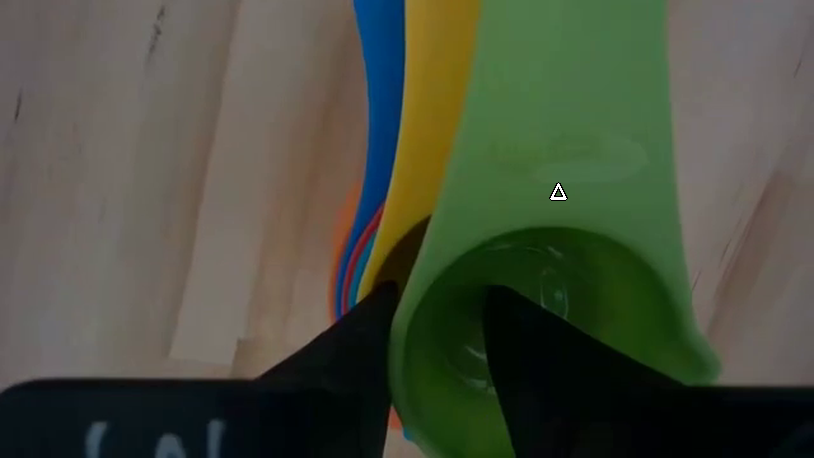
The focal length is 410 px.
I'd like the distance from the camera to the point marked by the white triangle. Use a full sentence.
From the viewpoint of this photo, the point marked by the white triangle is 80 mm away.

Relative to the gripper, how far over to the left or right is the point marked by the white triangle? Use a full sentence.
The arm's lateral step to align the jaws with the point marked by the white triangle is 19 mm to the right.

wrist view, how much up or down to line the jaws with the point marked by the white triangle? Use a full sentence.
The vertical component of the point marked by the white triangle's offset from the gripper axis, in the wrist image, is 36 mm up.

